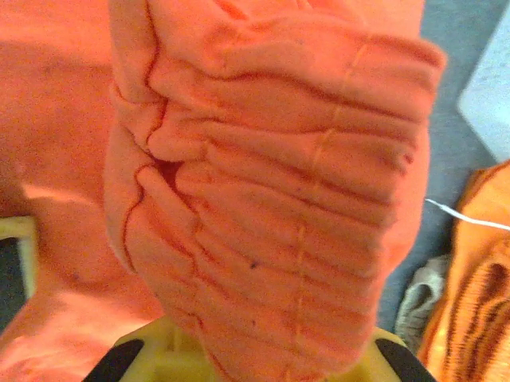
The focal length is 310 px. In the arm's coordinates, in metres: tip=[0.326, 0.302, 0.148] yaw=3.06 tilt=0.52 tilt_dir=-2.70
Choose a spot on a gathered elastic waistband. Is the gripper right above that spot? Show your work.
Gathered elastic waistband: pixel (303, 183)
Spot straight below the gripper: (176, 212)
Error right in the image ≈ -0.005 m (as if seen from straight overhead; perspective puts the point's pixel right of the landing spot)
Error up in the image ≈ 0.043 m
Image right, in the arm's axes = (cos(yaw), sin(yaw)) = (cos(3.06), sin(3.06)) = (-0.997, 0.082)
Image up, in the arm's axes = (-sin(yaw), cos(yaw)) = (-0.082, -0.997)
Move = error right × image right + error up × image up = -0.005 × (-0.997, 0.082) + 0.043 × (-0.082, -0.997) = (0.001, -0.043) m
Goal = tip + move = (0.326, 0.302) + (0.001, -0.043) = (0.327, 0.259) m
Length of the move = √(0.001² + (-0.043)²) = 0.043 m
Lined up (within 0.02 m)? 0.043 ≥ 0.02, so no
